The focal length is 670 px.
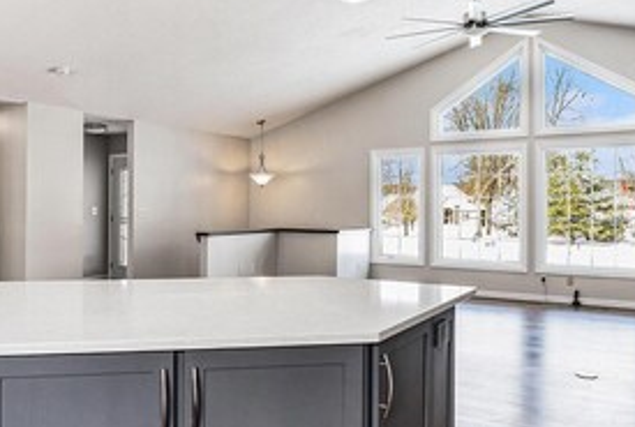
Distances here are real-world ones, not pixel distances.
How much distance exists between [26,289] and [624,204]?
24.7 feet

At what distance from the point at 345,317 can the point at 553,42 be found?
24.8ft

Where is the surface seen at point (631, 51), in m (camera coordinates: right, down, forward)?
(3.54, -1.88, 8.42)

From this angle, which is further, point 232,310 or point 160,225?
point 160,225

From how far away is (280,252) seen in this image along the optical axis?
28.6 ft

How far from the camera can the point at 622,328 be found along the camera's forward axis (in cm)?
703

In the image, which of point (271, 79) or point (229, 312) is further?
point (271, 79)

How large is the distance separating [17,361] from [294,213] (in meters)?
8.89

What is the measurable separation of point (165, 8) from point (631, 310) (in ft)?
20.2

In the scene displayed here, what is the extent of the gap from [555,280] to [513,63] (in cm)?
276

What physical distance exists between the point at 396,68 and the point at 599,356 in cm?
488

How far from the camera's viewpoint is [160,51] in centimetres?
655

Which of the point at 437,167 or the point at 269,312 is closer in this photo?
the point at 269,312

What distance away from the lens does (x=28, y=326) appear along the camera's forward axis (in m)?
1.83

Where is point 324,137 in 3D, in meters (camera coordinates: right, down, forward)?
(0.04, -1.15, 10.25)

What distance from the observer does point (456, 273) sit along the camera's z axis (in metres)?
9.45

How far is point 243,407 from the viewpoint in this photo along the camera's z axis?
1.87 meters

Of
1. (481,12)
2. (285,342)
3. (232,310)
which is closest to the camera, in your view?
(285,342)

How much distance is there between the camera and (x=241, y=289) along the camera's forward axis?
2.75 m

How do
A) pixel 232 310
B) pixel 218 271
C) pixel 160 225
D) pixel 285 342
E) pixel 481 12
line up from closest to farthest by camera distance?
1. pixel 285 342
2. pixel 232 310
3. pixel 481 12
4. pixel 218 271
5. pixel 160 225

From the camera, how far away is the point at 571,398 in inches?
178

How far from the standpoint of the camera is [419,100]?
953cm

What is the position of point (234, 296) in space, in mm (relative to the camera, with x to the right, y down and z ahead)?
(-325, 313, 2527)
